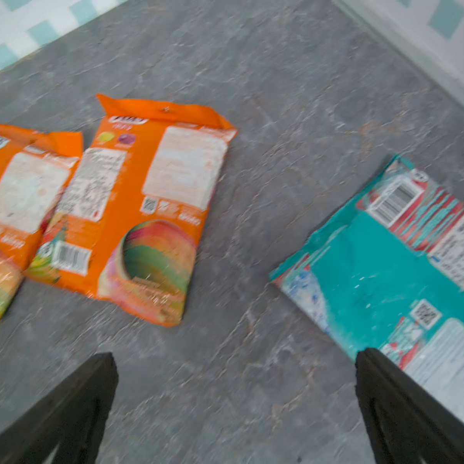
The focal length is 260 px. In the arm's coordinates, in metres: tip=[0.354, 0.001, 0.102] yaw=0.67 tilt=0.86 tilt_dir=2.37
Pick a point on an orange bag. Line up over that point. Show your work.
Orange bag: at (117, 252)
Going straight down, the gripper lands at: (255, 356)
Gap right in the image ~ -0.102 m
Gap up in the image ~ 0.067 m
Image right, in the arm's axes = (cos(yaw), sin(yaw)) = (cos(0.67), sin(0.67)) = (0.784, 0.621)
Image up, in the arm's axes = (-sin(yaw), cos(yaw)) = (-0.621, 0.784)
Move = gap right * image right + gap up * image up = -0.102 * (0.784, 0.621) + 0.067 * (-0.621, 0.784) = (-0.122, -0.011) m
Target = tip + move = (0.354, 0.001) + (-0.122, -0.011) = (0.232, -0.010) m
Distance to move = sqrt((-0.122)**2 + (-0.011)**2) = 0.122 m
Lined up before the move (within 0.02 m)? 0.122 >= 0.02, so no
